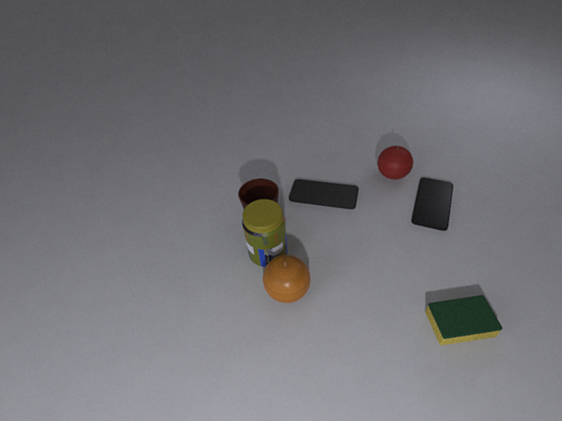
Prompt: At what distance from the camera does the jar located at 264,231 appear?
Response: Roughly 632 mm from the viewpoint.

Prompt: Please compare point 495,163 and the sponge located at 462,320 and say which is nearer to the camera.
Response: The nearer one is the sponge located at 462,320.

Prompt: Tell me how far into the scene the phone located at 432,203 sits, measured from the camera.
Response: Looks like 779 mm.

Prompt: Which would the camera see as farther away: point 264,246 or point 407,56?
Response: Point 407,56 sits farther back.

Prompt: what is distance of point 475,318 to the camera
Response: Roughly 580 mm from the viewpoint.

Prompt: Need depth of point 481,327 from the camera.
Response: Looks like 568 mm.

